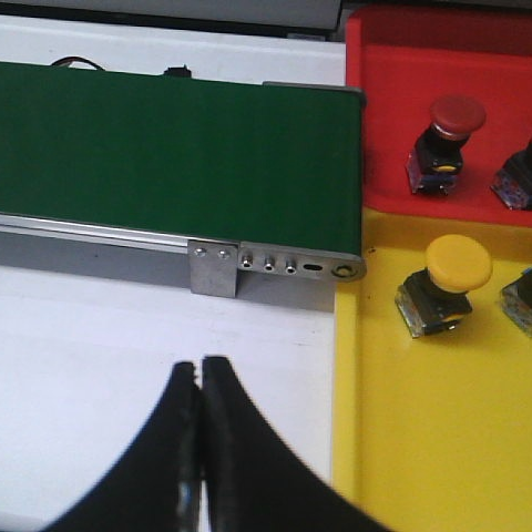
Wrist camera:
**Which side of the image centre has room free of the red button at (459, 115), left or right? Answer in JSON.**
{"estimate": "left"}

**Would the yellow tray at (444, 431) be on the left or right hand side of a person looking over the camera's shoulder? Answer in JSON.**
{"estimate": "right"}

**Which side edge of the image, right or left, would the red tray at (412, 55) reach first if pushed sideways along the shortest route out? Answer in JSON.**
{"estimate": "right"}

